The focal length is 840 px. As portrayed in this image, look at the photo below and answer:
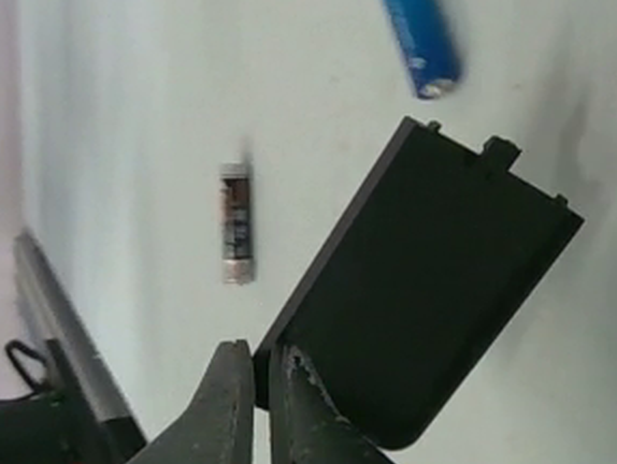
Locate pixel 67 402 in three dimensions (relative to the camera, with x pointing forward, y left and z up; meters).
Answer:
(0.569, 0.166, -0.118)

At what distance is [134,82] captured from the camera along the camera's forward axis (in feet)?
1.368

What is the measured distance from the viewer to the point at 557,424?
0.543 ft

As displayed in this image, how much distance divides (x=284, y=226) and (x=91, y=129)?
0.896 feet

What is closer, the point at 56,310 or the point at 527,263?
the point at 527,263

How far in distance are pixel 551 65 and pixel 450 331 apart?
0.188ft

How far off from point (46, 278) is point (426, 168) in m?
0.662

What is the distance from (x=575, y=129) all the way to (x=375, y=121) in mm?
70

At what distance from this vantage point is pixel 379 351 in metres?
0.140

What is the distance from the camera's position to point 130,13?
41.5 centimetres

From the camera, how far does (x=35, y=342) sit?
74.3 centimetres

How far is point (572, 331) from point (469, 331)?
0.108 ft

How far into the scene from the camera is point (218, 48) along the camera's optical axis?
1.030 ft

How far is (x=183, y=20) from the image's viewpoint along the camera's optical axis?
0.344 meters

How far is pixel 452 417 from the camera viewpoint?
19.8 centimetres

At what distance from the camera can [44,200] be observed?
68.1 cm

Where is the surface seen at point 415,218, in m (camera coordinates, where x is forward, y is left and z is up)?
(0.134, -0.017, 0.002)

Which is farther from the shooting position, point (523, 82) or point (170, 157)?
point (170, 157)

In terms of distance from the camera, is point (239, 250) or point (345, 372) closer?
point (345, 372)

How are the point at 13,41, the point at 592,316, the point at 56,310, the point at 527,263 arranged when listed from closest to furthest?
the point at 527,263, the point at 592,316, the point at 56,310, the point at 13,41

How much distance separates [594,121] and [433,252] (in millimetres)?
43

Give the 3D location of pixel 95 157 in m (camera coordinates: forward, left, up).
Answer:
(0.502, 0.128, 0.044)

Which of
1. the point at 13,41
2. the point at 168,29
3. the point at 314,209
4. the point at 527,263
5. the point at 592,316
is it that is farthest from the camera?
the point at 13,41
